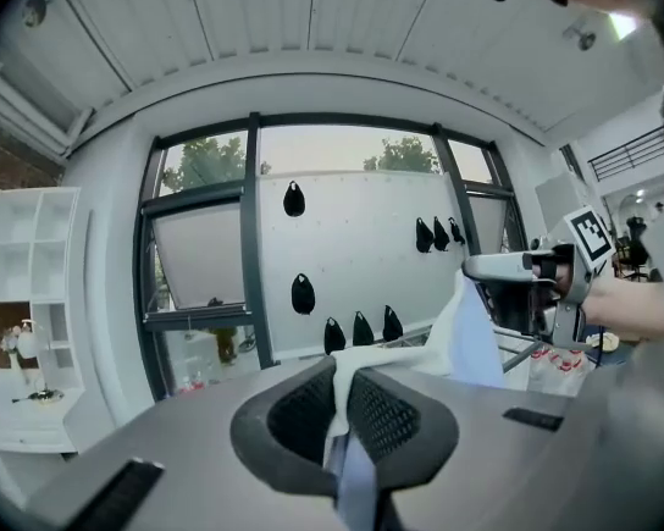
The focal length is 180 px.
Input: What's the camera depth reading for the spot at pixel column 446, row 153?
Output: 1354mm
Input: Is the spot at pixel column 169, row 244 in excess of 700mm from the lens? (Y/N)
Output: Y
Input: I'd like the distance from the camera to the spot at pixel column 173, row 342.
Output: 1111mm
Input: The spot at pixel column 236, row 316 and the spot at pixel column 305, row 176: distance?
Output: 1046mm
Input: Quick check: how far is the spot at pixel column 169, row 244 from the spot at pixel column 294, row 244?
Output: 966mm
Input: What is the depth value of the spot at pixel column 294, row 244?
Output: 1185mm
